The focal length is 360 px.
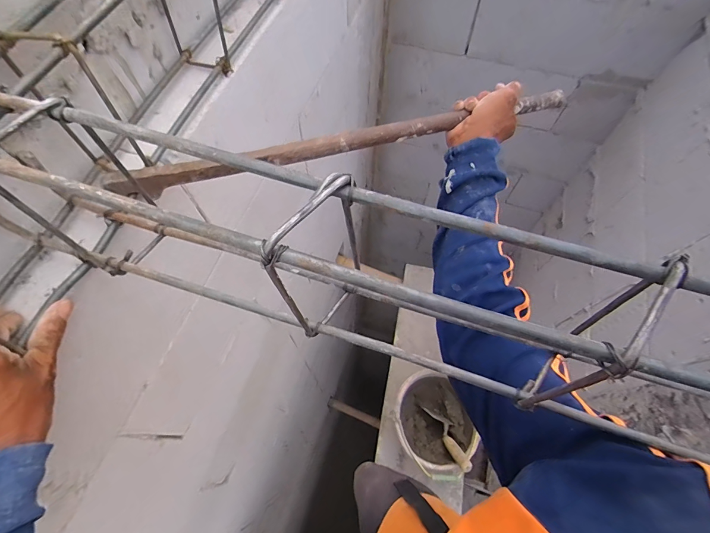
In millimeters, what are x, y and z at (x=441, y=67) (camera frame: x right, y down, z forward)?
(298, -685, 1239)

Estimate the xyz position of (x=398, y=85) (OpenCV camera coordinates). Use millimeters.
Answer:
(160, -671, 1339)

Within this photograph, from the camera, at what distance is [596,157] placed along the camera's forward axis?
4.202 ft

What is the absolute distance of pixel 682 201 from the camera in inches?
30.70

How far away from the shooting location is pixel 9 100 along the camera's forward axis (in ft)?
0.767

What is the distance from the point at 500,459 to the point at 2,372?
40.1 centimetres

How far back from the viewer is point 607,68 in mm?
1054

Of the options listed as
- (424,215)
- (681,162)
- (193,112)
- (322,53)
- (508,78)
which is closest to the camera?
(424,215)

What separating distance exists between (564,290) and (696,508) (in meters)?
1.070

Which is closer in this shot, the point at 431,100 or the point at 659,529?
the point at 659,529

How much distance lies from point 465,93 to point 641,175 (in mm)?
638

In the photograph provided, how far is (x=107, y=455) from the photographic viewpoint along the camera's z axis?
1.496 ft

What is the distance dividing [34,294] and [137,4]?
32.4cm

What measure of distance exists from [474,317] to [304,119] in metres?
0.688

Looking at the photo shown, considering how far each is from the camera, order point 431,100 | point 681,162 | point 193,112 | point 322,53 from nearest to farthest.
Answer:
point 193,112
point 322,53
point 681,162
point 431,100

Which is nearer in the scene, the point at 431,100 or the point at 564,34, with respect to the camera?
the point at 564,34

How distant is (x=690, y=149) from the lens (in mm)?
797

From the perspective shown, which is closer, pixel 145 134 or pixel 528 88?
pixel 145 134

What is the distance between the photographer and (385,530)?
2.069 ft

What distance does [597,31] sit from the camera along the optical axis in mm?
991

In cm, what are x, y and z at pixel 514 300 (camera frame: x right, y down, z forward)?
(18.1, 3.8, 40.9)

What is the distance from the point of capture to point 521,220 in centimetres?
177.6

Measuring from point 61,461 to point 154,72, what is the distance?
462 mm
